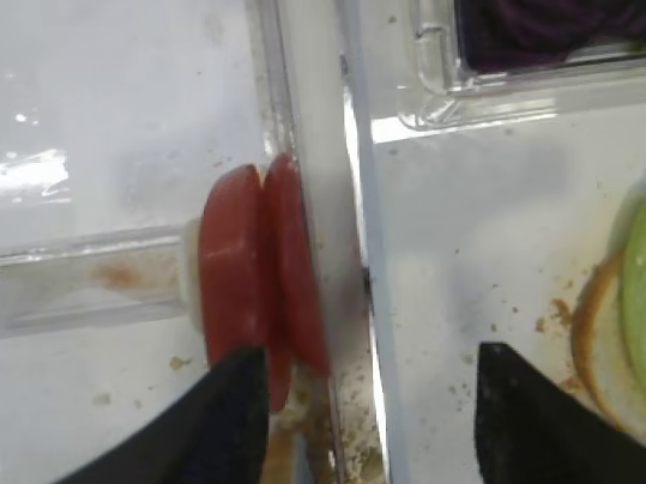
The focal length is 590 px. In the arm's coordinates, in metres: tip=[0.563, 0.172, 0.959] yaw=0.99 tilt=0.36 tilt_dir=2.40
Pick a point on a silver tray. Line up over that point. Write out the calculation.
Silver tray: at (356, 266)
Spot straight below the gripper: (349, 309)
Error right in the image: about 0.003 m
Error up in the image: about 0.019 m
Image right, in the arm's axes = (cos(yaw), sin(yaw)) = (cos(0.99), sin(0.99)) = (0.549, 0.836)
Image up, in the arm's axes = (-sin(yaw), cos(yaw)) = (-0.836, 0.549)
Move = error right * image right + error up * image up = 0.003 * (0.549, 0.836) + 0.019 * (-0.836, 0.549) = (-0.014, 0.013) m
New position = tip + move = (0.563, 0.172) + (-0.014, 0.013) = (0.549, 0.185) m
Distance to move = sqrt((-0.014)^2 + 0.013^2) = 0.019 m
Lined up before moving (within 0.02 m)? 0.019 < 0.02, so yes
